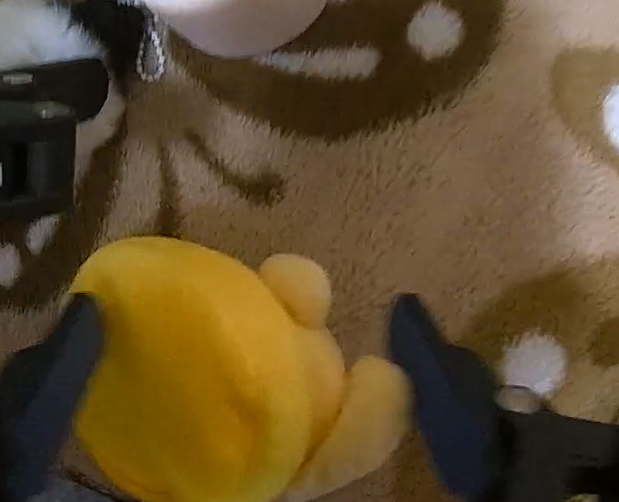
Give me the depth of pixel [437, 56].
A. 26.7 cm B. 13.9 cm

B

From the camera, how far is pixel [132, 225]?
A. 16.3 cm B. 9.9 cm

A

Say which is nearer to the lens: pixel [469, 303] or pixel [68, 19].
A. pixel [68, 19] B. pixel [469, 303]

A

distance from camera to pixel [53, 127]?
A. 7.5 cm B. 14.4 cm

A

Please determine how far apart pixel [68, 19] and pixel [449, 303] are.
A. 13.9 cm B. 21.9 cm

A

Distance of pixel [373, 346] from camera < 30 cm?
A. Yes B. No

A

